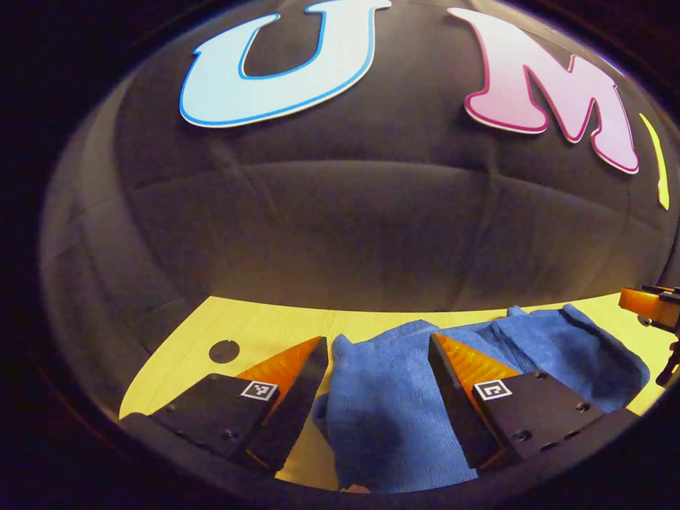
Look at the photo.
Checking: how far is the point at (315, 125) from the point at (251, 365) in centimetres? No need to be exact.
I'd say 36 cm.
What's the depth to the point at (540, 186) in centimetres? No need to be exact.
I'd estimate 20 cm.
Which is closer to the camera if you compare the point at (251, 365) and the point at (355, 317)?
The point at (251, 365) is closest.
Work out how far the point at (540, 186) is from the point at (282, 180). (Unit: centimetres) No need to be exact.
Somewhere around 34 cm.
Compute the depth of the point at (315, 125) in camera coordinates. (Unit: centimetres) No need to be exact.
I'd say 21 cm.
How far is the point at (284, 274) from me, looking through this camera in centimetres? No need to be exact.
Roughly 35 cm from the viewpoint.
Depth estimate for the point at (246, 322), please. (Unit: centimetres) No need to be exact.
37 cm or so.
